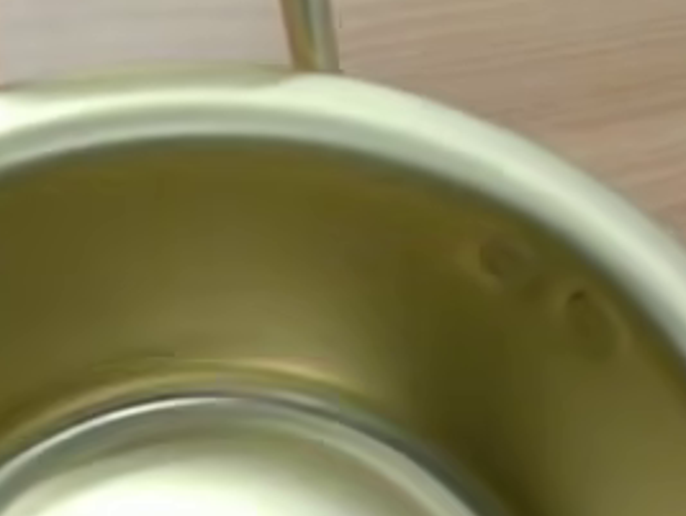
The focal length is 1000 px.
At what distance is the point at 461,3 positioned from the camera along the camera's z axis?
0.264m

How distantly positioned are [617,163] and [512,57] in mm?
38

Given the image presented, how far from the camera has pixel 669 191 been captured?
241mm

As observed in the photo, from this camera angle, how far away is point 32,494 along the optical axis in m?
0.172

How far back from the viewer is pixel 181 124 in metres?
0.139

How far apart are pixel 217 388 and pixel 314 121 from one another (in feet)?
0.209

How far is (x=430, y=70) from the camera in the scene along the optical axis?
0.250m

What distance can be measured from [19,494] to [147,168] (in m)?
0.068

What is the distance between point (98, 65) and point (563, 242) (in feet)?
0.449

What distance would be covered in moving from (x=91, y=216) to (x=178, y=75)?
0.024m

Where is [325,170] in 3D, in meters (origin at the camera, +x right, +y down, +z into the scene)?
(-0.003, -0.012, 0.142)

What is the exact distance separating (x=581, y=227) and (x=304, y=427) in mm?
74

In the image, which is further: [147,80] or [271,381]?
[271,381]

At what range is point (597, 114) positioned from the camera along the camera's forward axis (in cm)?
25.1

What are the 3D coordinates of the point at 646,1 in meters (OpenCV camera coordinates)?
(0.080, -0.067, 0.275)

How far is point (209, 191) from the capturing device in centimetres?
14.7

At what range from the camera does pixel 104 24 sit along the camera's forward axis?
0.792 ft

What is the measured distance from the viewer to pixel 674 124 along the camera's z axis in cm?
25.3

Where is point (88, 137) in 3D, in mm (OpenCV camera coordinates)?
(-34, -16, 139)
